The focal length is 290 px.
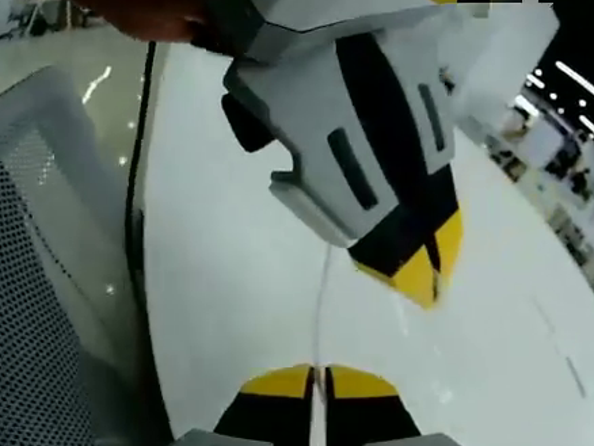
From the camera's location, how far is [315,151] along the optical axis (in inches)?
3.08

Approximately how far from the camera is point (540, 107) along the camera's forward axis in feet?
11.863

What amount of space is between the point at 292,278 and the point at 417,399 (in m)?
0.162

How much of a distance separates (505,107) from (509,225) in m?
2.180

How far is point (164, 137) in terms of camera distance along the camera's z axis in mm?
340

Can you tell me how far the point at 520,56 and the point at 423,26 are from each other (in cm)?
312.6

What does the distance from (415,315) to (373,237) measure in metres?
0.219

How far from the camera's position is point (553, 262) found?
1.841ft

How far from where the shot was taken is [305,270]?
0.890 feet

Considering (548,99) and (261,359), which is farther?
(548,99)

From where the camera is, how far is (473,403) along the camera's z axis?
8.33 inches

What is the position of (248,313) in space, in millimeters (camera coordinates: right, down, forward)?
(-39, 73, 220)

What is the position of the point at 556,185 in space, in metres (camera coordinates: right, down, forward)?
(2.412, -0.367, 1.851)

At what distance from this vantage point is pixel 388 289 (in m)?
0.290

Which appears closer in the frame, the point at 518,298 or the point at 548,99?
the point at 518,298

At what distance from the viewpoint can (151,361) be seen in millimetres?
170

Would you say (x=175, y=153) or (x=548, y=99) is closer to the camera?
(x=175, y=153)

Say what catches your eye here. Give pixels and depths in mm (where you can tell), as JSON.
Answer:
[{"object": "black cable", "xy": [130, 198]}, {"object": "table", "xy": [517, 393], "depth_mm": 230}]
